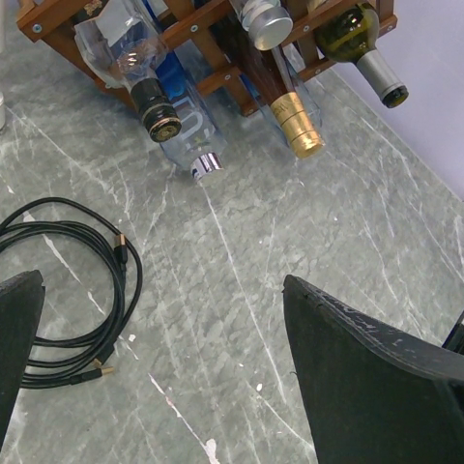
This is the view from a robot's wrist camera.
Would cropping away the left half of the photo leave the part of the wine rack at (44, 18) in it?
No
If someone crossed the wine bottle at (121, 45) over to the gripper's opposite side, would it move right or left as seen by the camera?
Right
